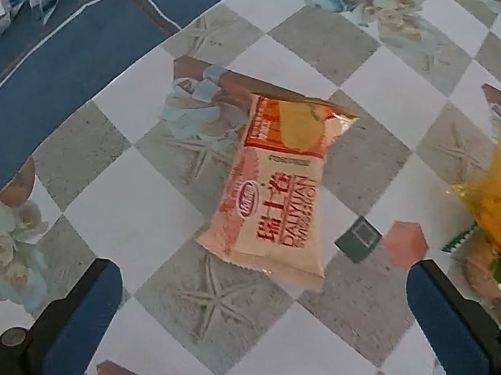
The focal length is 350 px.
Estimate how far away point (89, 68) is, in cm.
22.1
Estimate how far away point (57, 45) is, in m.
0.227
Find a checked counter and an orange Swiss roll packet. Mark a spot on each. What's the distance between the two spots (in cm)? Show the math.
Checked counter: pixel (354, 349), depth ≈ 17.2 cm
Orange Swiss roll packet: pixel (284, 185), depth ≈ 16.9 cm
Gap across the image ≈ 10.1 cm
Depth gap = 17.2 - 16.9 = 0.3 cm
Distance = √(gap across the image² + depth gap²) = √(10.1² + 0.3²) = 10.1 cm
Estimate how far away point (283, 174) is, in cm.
17.2
